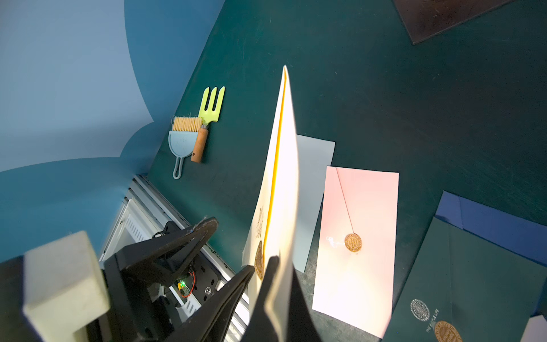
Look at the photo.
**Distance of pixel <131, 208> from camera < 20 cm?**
no

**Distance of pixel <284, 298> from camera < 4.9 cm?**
no

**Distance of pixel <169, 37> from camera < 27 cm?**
no

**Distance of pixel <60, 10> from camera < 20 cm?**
no

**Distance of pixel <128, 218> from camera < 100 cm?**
yes

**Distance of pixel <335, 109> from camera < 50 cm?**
yes

